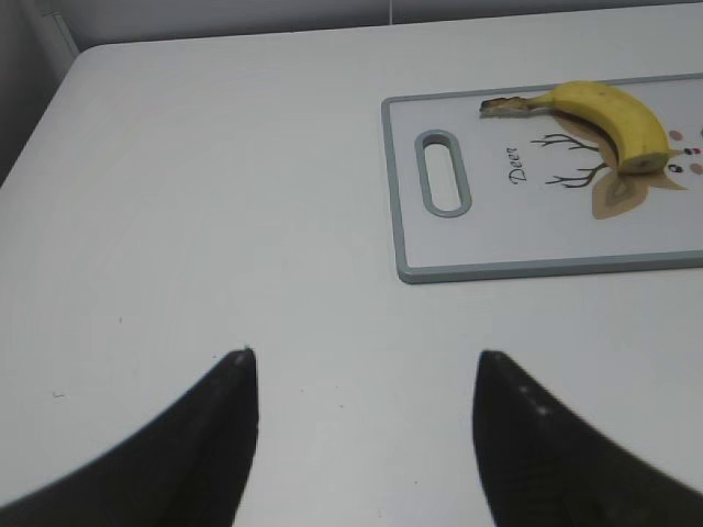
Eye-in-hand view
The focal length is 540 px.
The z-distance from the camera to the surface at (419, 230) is 42.9 cm.
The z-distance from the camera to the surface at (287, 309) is 39.8 cm.
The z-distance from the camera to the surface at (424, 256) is 41.2 cm.
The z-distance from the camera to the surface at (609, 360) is 35.5 cm.
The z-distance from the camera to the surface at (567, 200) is 44.0 cm.
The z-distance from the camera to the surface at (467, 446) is 32.4 cm.
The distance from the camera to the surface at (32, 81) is 65.2 cm.
